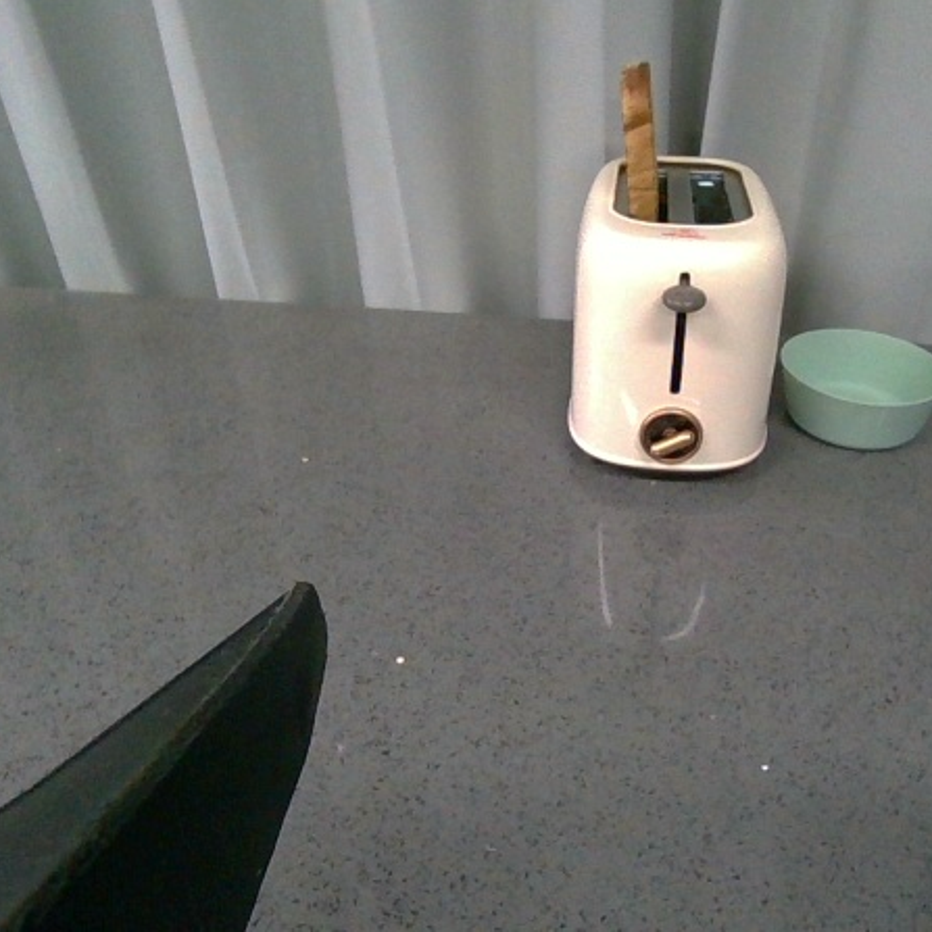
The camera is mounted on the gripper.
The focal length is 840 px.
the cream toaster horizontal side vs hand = right
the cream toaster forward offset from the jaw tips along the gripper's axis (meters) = 0.363
